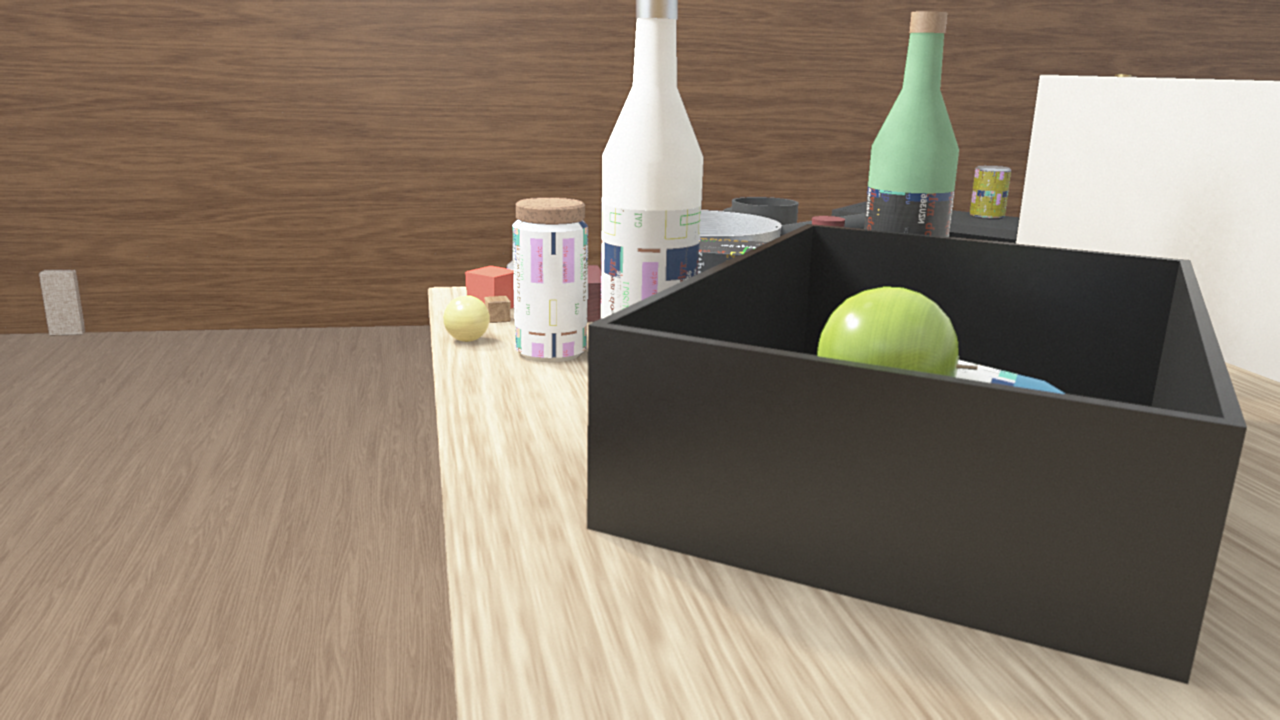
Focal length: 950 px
The block located at (490,283) is less than 2 metres from camera, true?
(A) Yes (B) No
A
Calculate the distance from the block located at (490,283) to the bottle located at (651,174).
(A) 0.159 metres (B) 0.109 metres (C) 0.342 metres (D) 0.233 metres
C
please estimate depth for the jar located at (550,279)
(A) 3.234 metres (B) 1.615 metres (C) 6.476 metres (D) 0.806 metres
D
